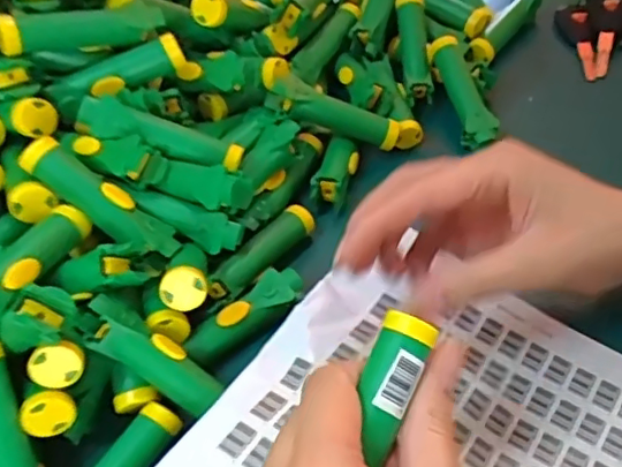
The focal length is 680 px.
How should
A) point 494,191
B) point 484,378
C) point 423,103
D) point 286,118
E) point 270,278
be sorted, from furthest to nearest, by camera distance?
1. point 423,103
2. point 286,118
3. point 270,278
4. point 484,378
5. point 494,191

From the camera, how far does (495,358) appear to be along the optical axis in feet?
1.087

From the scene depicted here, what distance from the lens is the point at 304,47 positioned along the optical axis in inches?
17.79

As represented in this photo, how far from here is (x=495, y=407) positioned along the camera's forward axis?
1.031 ft

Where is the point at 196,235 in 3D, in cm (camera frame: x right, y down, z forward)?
(-5.6, 0.2, 36.0)

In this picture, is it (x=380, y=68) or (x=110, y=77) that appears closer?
(x=110, y=77)

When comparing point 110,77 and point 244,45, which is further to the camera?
point 244,45

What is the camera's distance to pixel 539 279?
0.276 m

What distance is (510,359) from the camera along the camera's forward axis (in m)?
0.330

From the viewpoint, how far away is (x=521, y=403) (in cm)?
31.7

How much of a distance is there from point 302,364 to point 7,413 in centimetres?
12.2

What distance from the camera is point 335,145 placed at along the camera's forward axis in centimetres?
42.1

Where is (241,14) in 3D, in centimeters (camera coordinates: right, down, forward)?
(-4.0, -13.7, 44.0)

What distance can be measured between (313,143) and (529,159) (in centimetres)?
17.4

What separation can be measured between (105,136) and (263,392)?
15.5 centimetres

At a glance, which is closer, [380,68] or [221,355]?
[221,355]

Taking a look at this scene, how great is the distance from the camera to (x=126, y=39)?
39.6 cm

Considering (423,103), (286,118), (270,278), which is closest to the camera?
(270,278)

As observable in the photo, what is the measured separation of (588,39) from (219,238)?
307mm

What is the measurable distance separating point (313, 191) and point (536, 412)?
0.573 feet

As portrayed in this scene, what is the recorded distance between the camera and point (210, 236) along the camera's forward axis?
358 millimetres

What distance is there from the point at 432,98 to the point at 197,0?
156mm

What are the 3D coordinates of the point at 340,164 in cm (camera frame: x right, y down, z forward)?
(2.0, -4.1, 41.3)
